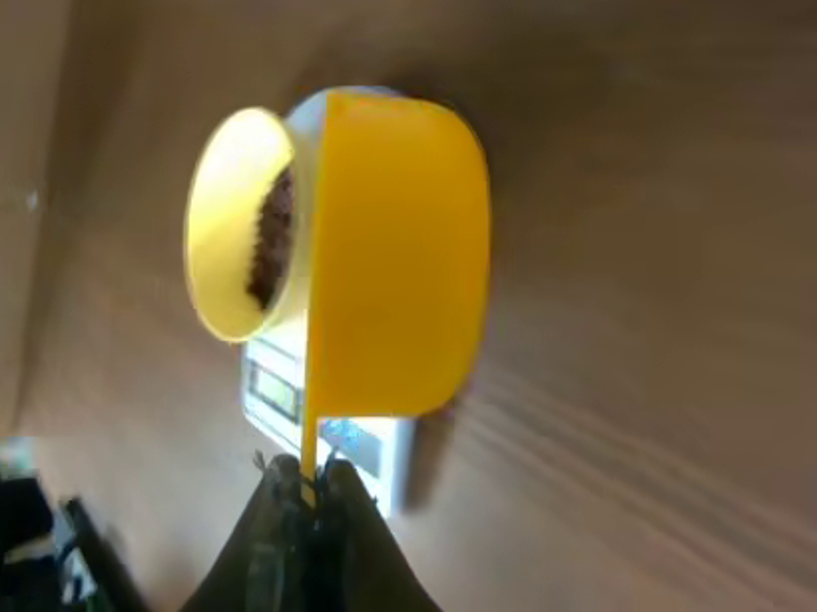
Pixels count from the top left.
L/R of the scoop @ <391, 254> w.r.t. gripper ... right
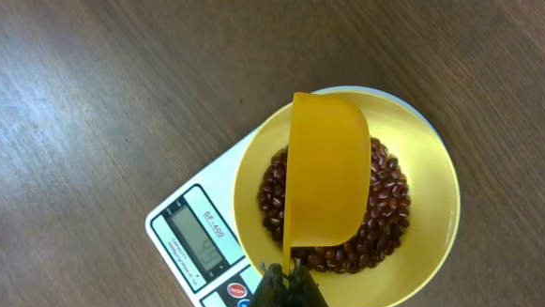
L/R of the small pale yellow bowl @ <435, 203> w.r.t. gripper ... right
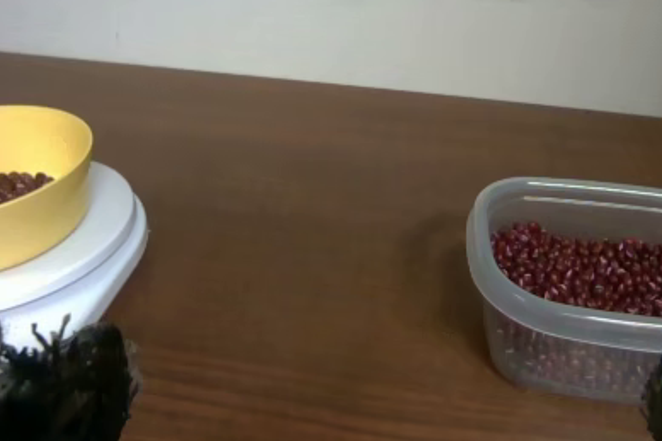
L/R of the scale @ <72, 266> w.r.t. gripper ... left
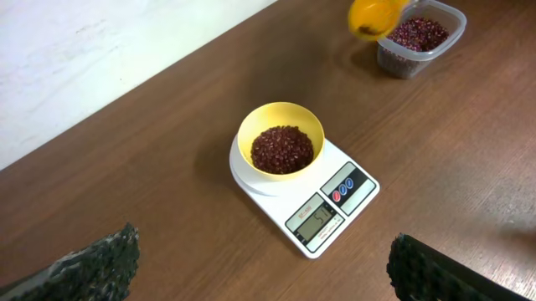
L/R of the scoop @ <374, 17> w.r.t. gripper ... right
